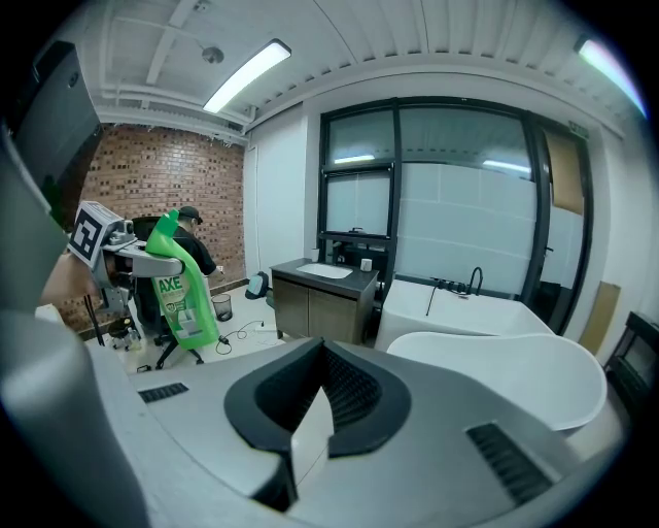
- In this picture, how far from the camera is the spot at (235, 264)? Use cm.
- Roughly 244.8 centimetres
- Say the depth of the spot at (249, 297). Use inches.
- Roughly 85.7 inches
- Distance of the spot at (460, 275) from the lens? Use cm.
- Roughly 131.0 centimetres
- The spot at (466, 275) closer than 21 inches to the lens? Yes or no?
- No
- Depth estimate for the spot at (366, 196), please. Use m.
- Roughly 1.629 metres
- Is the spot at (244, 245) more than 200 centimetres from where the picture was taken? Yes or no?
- Yes
